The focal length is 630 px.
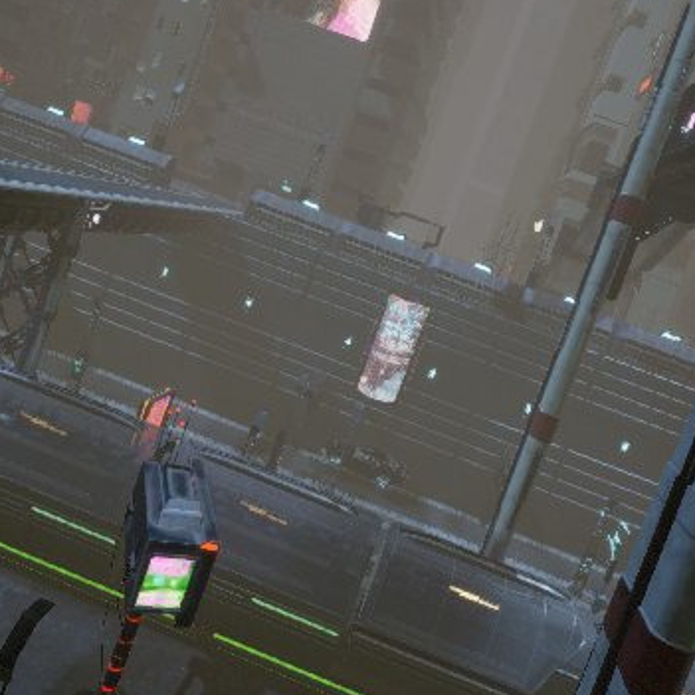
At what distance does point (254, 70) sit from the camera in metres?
48.2

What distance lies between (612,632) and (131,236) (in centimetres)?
3569

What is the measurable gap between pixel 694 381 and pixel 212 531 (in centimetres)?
3391

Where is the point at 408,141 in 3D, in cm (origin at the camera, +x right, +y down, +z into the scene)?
(640, -2138, 6242)

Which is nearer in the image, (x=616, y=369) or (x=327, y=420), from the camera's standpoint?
(x=616, y=369)

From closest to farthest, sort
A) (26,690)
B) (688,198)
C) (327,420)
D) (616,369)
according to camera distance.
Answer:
1. (26,690)
2. (688,198)
3. (616,369)
4. (327,420)

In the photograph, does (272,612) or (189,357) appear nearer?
(272,612)

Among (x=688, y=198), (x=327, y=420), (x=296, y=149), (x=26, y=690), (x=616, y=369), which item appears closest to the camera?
(x=26, y=690)

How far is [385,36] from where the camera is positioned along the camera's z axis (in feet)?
161

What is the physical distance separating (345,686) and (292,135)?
37.6m

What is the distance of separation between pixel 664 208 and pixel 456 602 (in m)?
16.7

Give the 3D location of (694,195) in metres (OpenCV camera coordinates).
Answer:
(13.55, -5.97, 22.97)

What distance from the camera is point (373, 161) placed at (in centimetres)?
5115

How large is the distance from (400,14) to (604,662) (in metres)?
49.4

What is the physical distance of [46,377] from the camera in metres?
38.6

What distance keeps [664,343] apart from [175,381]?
30173 millimetres

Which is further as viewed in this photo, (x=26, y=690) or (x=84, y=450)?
(x=84, y=450)

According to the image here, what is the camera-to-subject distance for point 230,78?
2034 inches

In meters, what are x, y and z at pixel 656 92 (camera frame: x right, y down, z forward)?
(12.18, -10.07, 22.73)

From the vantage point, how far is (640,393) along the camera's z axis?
36.7 m

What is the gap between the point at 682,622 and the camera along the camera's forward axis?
10.8m

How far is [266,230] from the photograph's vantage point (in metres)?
39.0

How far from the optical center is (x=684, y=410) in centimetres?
3642
